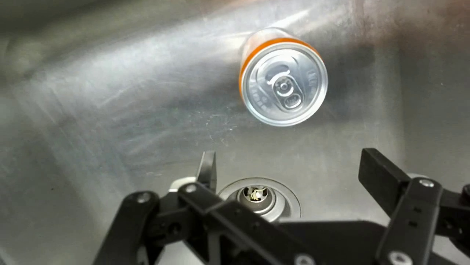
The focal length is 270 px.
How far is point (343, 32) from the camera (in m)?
0.249
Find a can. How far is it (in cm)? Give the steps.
Pixel: (283, 81)
Edges: (240, 73), (327, 82)
Apparent size = √((327 − 240)² + (82 − 73)²) = 87 px
True size ≈ 5.5 cm
Distance from the camera = focal length × true size ÷ apparent size = 270 × 5.5 ÷ 87 = 17.1 cm
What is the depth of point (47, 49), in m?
0.252
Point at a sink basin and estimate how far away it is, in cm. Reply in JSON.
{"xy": [121, 102], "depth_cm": 28.1}
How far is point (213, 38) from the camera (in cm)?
25.4
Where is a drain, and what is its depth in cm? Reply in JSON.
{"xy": [260, 192], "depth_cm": 36.4}
